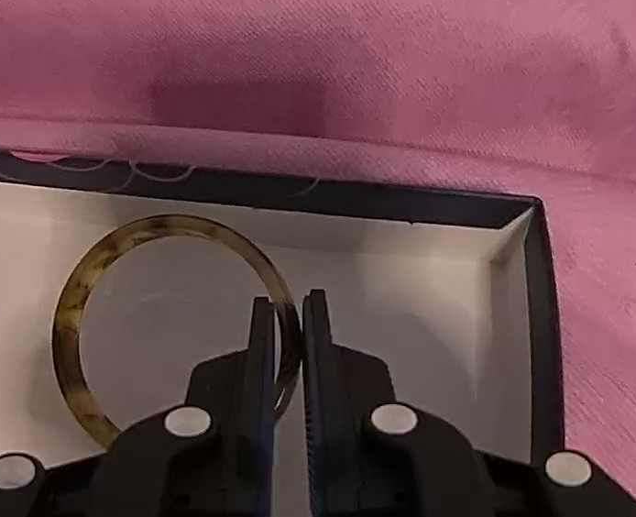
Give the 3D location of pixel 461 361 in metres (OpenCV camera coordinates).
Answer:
(0.038, 0.028, 0.145)

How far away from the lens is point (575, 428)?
0.14m

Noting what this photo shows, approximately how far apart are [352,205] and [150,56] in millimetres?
109

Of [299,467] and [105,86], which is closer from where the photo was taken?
[299,467]

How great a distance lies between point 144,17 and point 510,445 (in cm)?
18.5

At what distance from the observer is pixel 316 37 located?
0.609 ft

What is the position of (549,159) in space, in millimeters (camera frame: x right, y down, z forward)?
(92, -37, 207)

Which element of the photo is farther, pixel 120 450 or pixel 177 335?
pixel 177 335

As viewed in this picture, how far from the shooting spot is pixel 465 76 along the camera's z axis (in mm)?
188

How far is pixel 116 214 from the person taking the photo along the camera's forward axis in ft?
0.52

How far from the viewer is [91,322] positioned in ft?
0.49

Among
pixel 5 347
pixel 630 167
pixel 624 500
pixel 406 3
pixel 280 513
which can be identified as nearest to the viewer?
pixel 624 500

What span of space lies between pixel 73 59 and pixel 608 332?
0.22 metres

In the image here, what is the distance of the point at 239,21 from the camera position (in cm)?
18.5

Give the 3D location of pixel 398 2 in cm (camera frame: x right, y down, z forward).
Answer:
(2.8, -8.6, 17.6)

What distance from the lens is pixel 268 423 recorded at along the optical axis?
87 mm

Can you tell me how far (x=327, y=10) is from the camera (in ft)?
0.59

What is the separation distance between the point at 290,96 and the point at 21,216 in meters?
0.11

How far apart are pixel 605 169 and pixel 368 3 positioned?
0.381ft

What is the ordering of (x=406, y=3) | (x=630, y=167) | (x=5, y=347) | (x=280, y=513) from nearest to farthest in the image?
1. (x=280, y=513)
2. (x=5, y=347)
3. (x=406, y=3)
4. (x=630, y=167)

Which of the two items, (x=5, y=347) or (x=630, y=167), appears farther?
(x=630, y=167)

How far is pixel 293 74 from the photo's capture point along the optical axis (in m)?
0.20

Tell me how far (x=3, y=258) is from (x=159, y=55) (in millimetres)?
96
